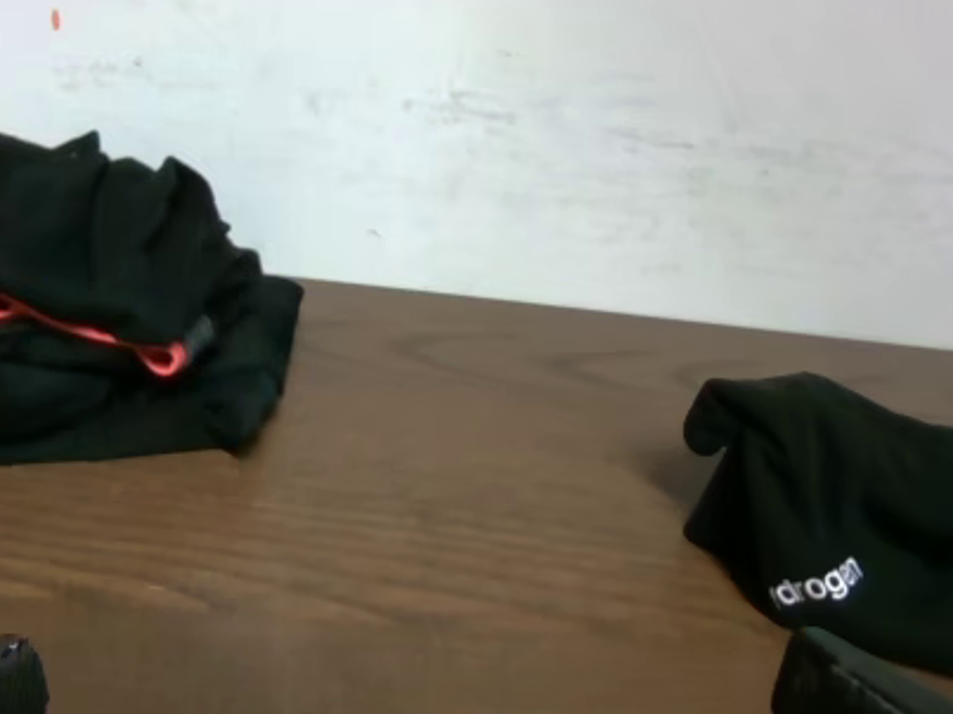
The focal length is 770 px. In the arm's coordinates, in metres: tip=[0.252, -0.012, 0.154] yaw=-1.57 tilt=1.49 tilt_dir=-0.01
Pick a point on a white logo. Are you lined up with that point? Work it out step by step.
White logo: at (824, 587)
Where the gripper would land if lowered straight down: below the picture
Gap right in the picture ~ 0.211 m
Gap up in the picture ~ 0.181 m
Picture right, in the arm's axes = (cos(yaw), sin(yaw)) = (cos(-1.57), sin(-1.57)) = (0.001, -1.000)
Picture up, in the arm's axes = (-sin(yaw), cos(yaw)) = (1.000, 0.001)
Move = gap right * picture right + gap up * picture up = 0.211 * (0.001, -1.000) + 0.181 * (1.000, 0.001) = (0.181, -0.211) m
New position = tip + move = (0.252, -0.012) + (0.181, -0.211) = (0.433, -0.223) m
Length of the move = sqrt(0.181**2 + (-0.211)**2) = 0.278 m
Lined up (within 0.02 m)? 0.278 >= 0.02, so no
